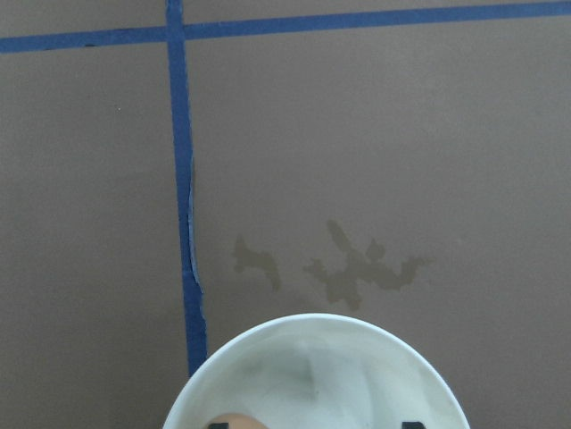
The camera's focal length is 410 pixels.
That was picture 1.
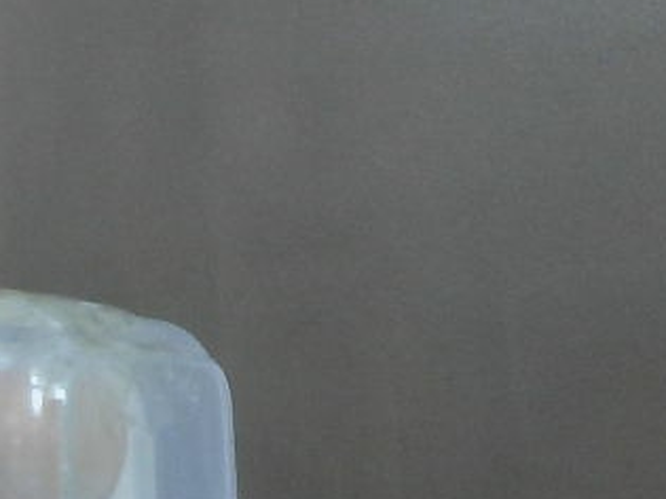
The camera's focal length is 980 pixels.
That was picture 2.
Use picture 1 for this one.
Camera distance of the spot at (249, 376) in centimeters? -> 19.5 cm from the camera.
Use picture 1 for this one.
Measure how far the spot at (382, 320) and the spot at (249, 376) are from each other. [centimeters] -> ~7.1 cm
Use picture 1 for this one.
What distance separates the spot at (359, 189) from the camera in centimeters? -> Maybe 22.3 cm.
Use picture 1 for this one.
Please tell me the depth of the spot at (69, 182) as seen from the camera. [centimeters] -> 21.5 cm, roughly.
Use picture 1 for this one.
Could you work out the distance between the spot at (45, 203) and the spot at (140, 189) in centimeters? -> 4.8 cm
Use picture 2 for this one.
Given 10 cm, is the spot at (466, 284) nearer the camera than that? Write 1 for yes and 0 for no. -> 0
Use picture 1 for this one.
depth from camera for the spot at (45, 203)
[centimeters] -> Roughly 21.2 cm from the viewpoint.
